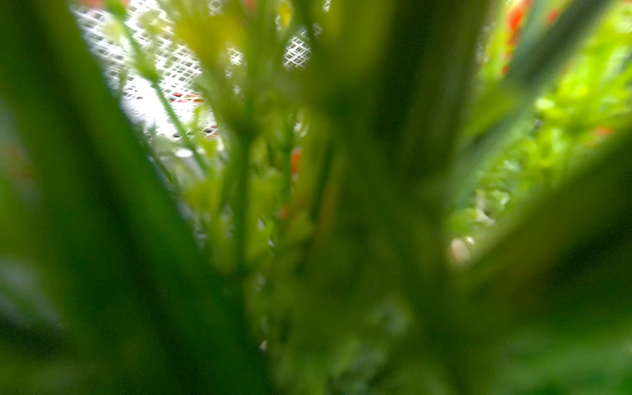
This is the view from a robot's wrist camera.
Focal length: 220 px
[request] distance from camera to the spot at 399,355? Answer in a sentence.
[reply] The picture puts the spot at 399,355 at a depth of 2.8 in.
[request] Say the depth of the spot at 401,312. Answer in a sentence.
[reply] The estimated depth of the spot at 401,312 from the camera is 2.8 in.
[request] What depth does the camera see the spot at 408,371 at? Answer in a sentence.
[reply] Measured from the camera, the spot at 408,371 is 2.8 in away.
